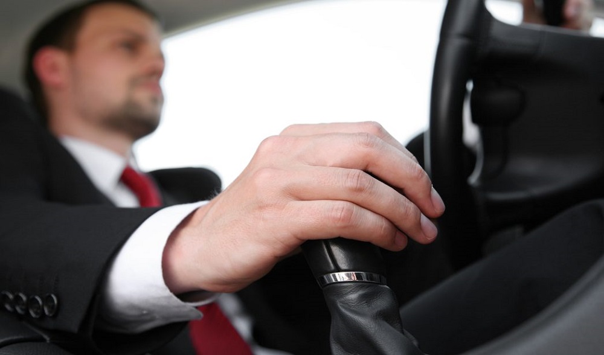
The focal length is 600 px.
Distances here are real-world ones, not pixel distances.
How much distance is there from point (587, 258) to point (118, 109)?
1101 millimetres

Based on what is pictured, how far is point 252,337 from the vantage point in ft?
4.14

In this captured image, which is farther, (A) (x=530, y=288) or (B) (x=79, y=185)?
(B) (x=79, y=185)

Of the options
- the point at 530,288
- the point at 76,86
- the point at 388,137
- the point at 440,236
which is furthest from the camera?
the point at 76,86

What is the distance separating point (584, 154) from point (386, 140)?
18.5 inches

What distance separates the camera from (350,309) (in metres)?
0.39

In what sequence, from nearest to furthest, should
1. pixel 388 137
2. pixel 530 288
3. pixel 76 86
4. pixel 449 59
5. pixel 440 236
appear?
pixel 388 137, pixel 530 288, pixel 449 59, pixel 440 236, pixel 76 86

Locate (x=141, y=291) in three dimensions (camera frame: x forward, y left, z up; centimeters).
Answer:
(59, 16, -11)

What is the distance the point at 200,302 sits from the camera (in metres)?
0.61

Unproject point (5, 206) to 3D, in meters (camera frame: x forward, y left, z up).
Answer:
(0.73, 0.36, -0.04)

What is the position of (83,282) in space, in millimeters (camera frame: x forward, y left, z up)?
(568, 208, -101)

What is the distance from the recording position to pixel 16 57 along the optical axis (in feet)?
4.80

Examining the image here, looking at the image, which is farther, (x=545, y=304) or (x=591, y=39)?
(x=591, y=39)

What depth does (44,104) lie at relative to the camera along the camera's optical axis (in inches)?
58.7

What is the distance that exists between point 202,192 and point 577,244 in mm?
884

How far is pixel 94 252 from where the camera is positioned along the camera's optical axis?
0.58 metres

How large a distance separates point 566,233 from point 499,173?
0.26 metres

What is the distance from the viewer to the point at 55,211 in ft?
2.19

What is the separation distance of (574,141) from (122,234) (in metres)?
0.59

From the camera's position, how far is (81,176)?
104 cm

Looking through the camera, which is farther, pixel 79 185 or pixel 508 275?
pixel 79 185

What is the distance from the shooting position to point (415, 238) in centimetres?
45

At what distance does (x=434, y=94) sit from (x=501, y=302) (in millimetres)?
278
